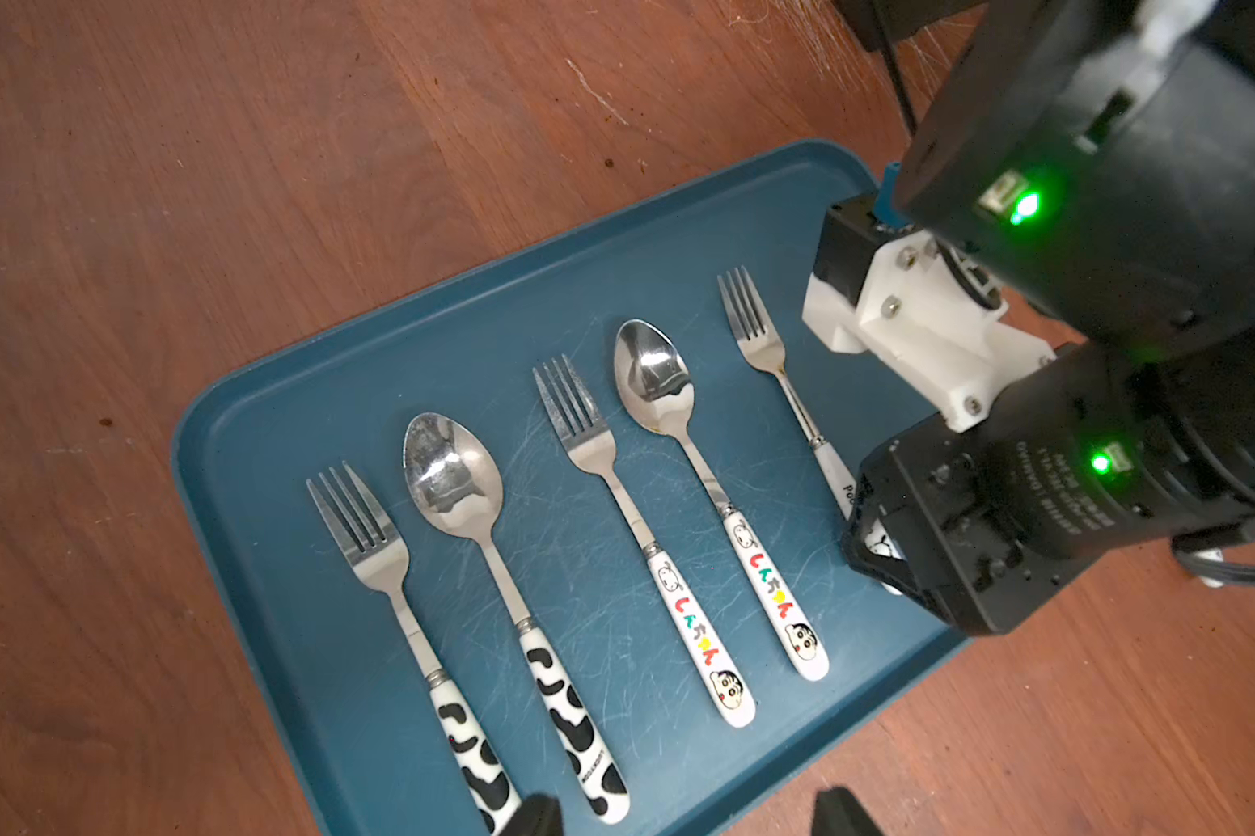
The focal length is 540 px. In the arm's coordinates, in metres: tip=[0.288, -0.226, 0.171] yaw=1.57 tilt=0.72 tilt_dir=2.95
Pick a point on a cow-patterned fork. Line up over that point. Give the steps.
Cow-patterned fork: pixel (384, 555)
Where the gripper would land: (639, 696)
Gap right in the picture ≈ -0.112 m
Gap up in the picture ≈ 0.057 m
Picture right, in the arm's axes = (cos(yaw), sin(yaw)) = (cos(1.57), sin(1.57)) = (0.001, 1.000)
Picture up, in the arm's axes = (-sin(yaw), cos(yaw)) = (-1.000, 0.001)
Move = gap right · picture right + gap up · picture up = -0.112 · (0.001, 1.000) + 0.057 · (-1.000, 0.001) = (-0.057, -0.112) m
New position = tip + move = (0.288, -0.226) + (-0.057, -0.112) = (0.231, -0.338) m
Distance to move = √((-0.057)² + (-0.112)²) = 0.126 m
Lined up to begin with (within 0.02 m)? 0.126 ≥ 0.02, so no
